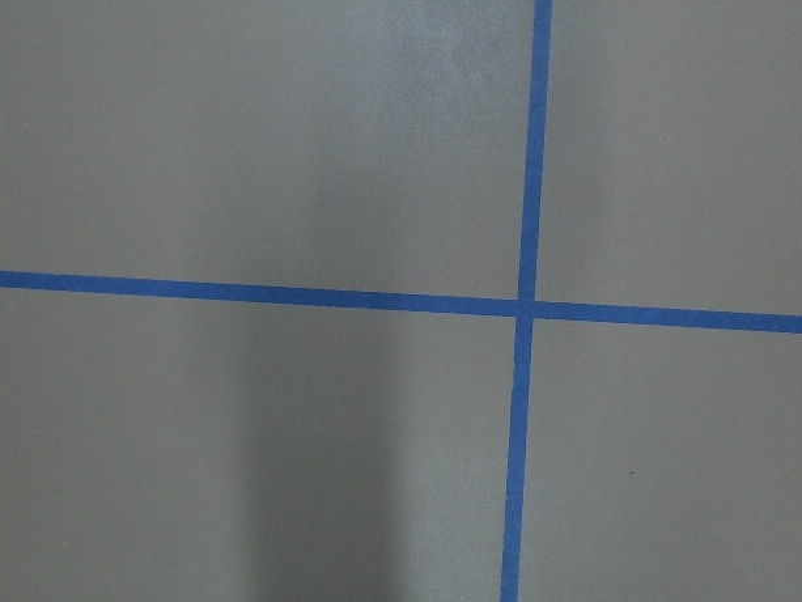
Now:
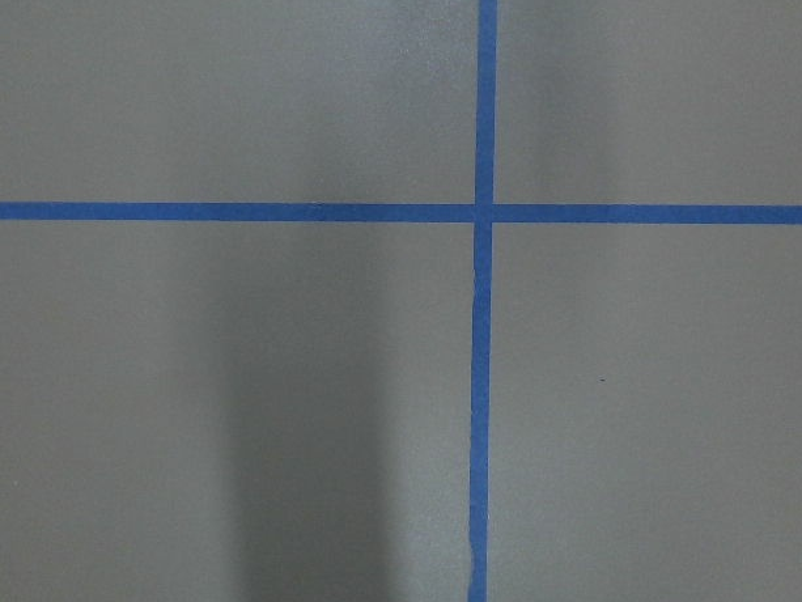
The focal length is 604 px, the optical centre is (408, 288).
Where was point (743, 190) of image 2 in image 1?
[769, 300]
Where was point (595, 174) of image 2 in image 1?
[631, 278]
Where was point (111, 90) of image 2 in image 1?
[181, 176]
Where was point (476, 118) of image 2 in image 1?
[522, 220]
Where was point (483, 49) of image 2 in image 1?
[531, 156]
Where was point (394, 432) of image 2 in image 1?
[431, 513]
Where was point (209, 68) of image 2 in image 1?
[274, 161]
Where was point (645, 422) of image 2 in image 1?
[671, 514]
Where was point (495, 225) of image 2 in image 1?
[536, 321]
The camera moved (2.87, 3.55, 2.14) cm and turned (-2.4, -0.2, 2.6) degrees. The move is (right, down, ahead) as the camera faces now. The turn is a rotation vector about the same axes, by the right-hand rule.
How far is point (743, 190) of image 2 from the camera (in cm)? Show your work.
In image 1: (769, 300)
Lens distortion: small
With the camera's turn undone = (769, 300) rotated by (2.4, 0.2, -2.6) degrees = (772, 258)
Parallax in y = 258 − 190 = 68 px
Pixels from centre = 258 − 288 = -30 px
Depth = (focal length × move down − pixels from centre × move ahead) / parallax = (604 × 3.55 − (-30) × 2.14) / 68 = (2144.2 − (-64.2)) / 68 = 2208.4 / 68 = 32.5 cm
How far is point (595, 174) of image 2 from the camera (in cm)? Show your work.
In image 1: (631, 278)
Lens distortion: small
With the camera's turn undone = (631, 278) rotated by (2.4, 0.2, -2.6) degrees = (633, 242)
Parallax in y = 242 − 174 = 68 px
Pixels from centre = 242 − 288 = -46 px
Depth = (focal length × move down − pixels from centre × move ahead) / parallax = (604 × 3.55 − (-46) × 2.14) / 68 = (2144.2 − (-98.44)) / 68 = 2242.64 / 68 = 33.0 cm
